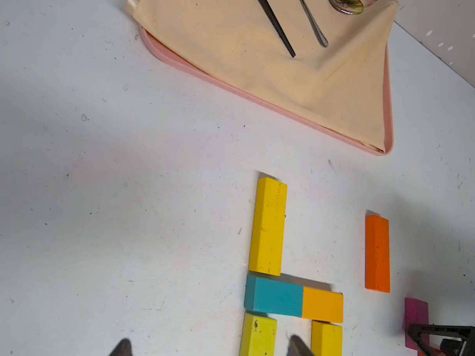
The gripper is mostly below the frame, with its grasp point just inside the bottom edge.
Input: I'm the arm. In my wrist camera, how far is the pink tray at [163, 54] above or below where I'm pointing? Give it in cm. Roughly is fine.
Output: 9 up
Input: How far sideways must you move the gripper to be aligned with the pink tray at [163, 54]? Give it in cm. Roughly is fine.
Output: 4 left
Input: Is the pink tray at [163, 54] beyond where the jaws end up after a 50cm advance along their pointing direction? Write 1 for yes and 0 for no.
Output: 0
